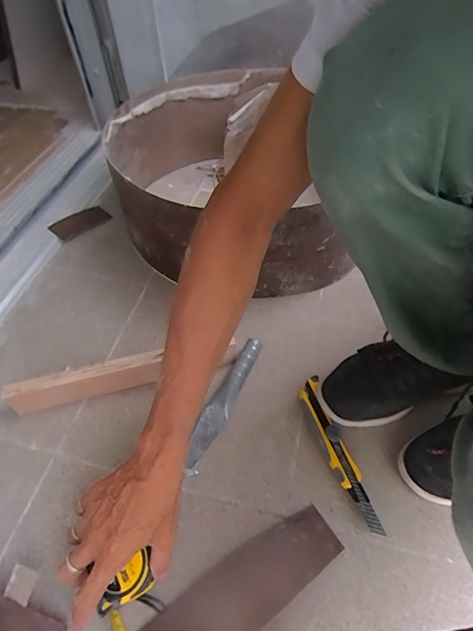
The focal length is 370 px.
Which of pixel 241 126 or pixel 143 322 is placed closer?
pixel 143 322

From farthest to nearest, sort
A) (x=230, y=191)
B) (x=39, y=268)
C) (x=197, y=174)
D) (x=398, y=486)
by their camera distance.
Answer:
(x=197, y=174)
(x=39, y=268)
(x=398, y=486)
(x=230, y=191)

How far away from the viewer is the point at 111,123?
0.655 meters

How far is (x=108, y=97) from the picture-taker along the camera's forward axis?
857 mm

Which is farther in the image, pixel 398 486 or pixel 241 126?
pixel 241 126

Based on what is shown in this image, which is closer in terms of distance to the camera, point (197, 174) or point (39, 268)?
point (39, 268)

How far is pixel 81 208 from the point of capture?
0.785m

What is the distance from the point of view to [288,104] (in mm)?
258

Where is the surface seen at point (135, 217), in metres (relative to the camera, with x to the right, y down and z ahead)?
(-0.170, -0.164, 0.627)

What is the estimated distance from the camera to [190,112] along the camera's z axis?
81.4 centimetres

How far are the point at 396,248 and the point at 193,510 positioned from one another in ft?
1.228

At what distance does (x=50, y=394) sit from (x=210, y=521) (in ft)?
0.858

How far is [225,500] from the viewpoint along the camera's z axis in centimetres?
45.3

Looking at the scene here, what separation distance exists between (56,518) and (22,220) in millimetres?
517

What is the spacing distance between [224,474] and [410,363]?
27.8 centimetres

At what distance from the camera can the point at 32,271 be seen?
0.669 m

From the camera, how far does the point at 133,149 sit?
75.2cm

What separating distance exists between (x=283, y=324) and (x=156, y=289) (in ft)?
0.762

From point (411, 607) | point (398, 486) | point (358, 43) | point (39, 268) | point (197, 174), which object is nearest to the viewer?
point (358, 43)

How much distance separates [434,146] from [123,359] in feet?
1.435

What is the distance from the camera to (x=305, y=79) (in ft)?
0.785

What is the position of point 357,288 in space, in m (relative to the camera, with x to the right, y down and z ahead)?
(0.214, -0.048, 0.660)

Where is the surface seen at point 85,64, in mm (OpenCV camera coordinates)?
(-324, -538, 801)
